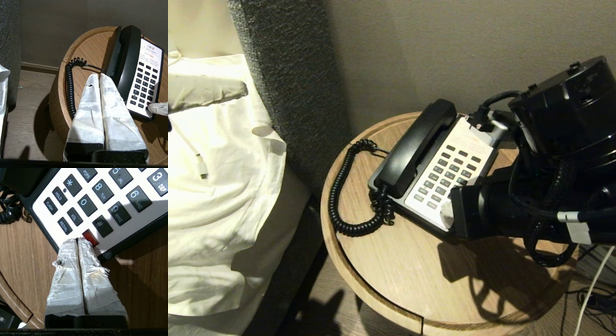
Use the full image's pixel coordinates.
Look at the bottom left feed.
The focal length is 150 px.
[request] Measure the straight-line distance from the red-orange button at 90,237 to the keys at 91,203. Report lengths in inches. Roughly is fine. Just the number.
[reply] 1
